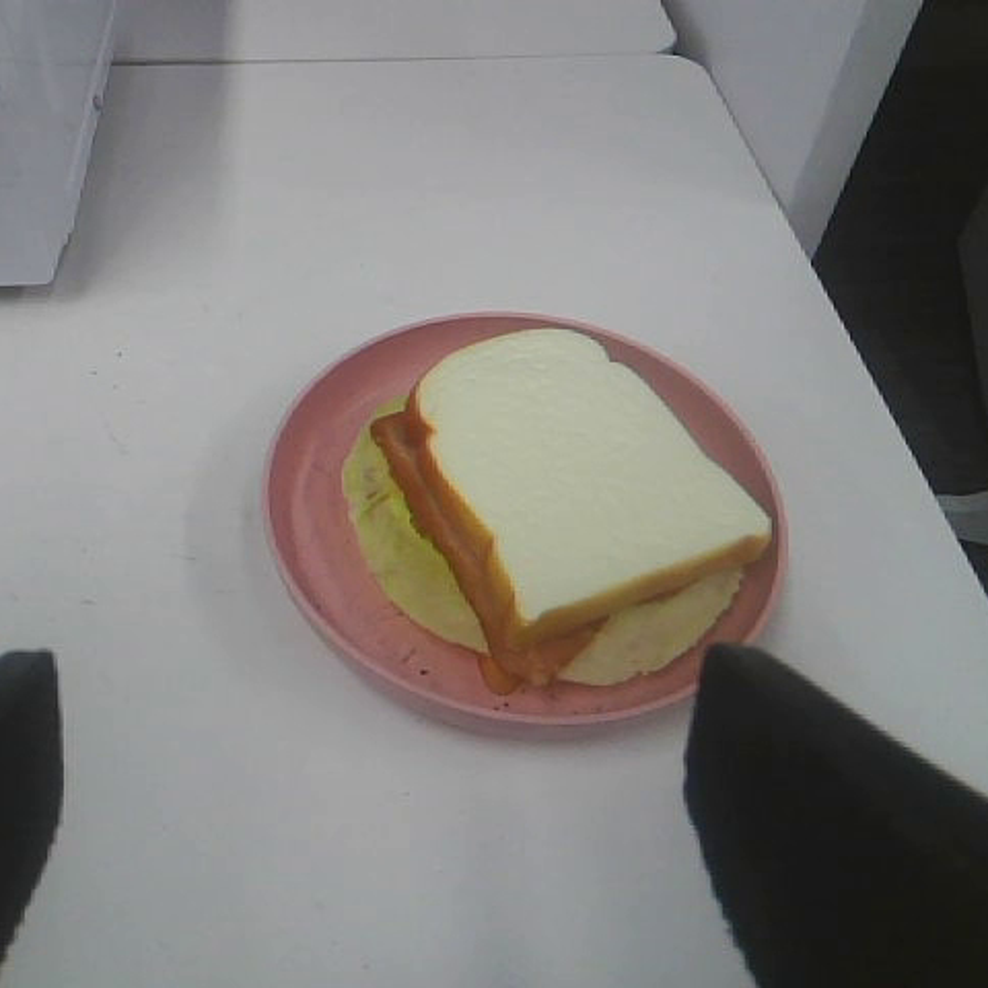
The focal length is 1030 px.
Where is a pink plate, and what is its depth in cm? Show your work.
Location: (429, 674)
Edges: (268, 523), (785, 523)
Size in the image = 785 - 268 = 517 px
Actual size ≈ 20.0 cm
Depth = focal length · actual size / size in the image = 1030 · 20.0 / 517 = 39.8 cm
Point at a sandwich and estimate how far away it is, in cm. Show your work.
Location: (552, 488)
Edges: (418, 381), (672, 657)
Size in the image = √((672 - 418)² + (657 - 381)²) = 375 px
Actual size ≈ 14.6 cm
Depth = focal length · actual size / size in the image = 1030 · 14.6 / 375 = 40.1 cm
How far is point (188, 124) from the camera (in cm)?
64.2
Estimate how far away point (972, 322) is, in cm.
156.8
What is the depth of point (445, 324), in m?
0.478
